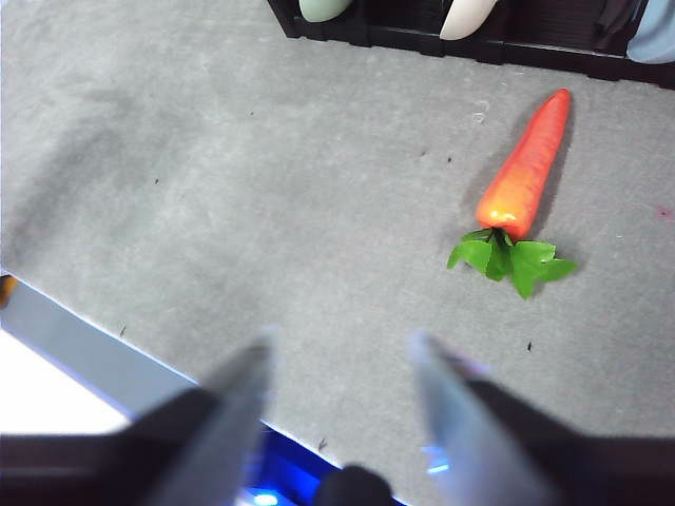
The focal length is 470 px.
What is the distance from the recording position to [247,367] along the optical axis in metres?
0.105

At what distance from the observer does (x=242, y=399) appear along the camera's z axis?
97 millimetres

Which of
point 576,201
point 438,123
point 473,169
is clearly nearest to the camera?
point 576,201

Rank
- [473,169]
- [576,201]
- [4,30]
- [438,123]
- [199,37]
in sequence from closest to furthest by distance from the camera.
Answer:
[576,201]
[473,169]
[438,123]
[199,37]
[4,30]

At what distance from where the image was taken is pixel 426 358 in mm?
114

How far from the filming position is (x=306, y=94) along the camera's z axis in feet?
1.571

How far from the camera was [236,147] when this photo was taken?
1.575 ft

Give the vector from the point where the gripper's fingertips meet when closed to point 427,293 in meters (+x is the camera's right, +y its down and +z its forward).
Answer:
(0.063, 0.007, 0.232)

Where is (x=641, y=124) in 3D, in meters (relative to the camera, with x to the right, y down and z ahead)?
(0.225, -0.096, 0.363)

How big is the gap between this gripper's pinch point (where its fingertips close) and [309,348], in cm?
25.1

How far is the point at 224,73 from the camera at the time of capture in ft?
1.731

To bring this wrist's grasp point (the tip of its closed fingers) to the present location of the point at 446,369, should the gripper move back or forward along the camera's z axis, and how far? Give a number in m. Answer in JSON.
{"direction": "back", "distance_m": 0.027}

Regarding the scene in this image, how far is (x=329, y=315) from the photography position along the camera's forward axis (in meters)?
0.383

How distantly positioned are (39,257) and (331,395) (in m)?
0.361

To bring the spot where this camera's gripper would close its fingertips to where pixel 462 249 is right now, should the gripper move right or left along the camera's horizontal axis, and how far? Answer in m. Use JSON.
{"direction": "right", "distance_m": 0.081}

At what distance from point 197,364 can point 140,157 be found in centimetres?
24.8

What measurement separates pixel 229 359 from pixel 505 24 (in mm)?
362

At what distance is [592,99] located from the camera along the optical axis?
38.4 cm

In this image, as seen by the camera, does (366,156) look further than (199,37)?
No

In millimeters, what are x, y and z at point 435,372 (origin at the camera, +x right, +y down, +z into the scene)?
(20, 28, 108)

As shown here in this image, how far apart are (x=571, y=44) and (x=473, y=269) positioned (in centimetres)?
20.3

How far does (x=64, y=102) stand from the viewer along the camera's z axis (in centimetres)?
59.6

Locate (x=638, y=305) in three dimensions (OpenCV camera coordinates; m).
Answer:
(0.195, 0.036, 0.318)

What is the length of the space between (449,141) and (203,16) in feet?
1.197

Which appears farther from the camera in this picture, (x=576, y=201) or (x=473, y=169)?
(x=473, y=169)

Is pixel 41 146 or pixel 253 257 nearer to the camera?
pixel 253 257

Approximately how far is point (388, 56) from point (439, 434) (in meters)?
0.426
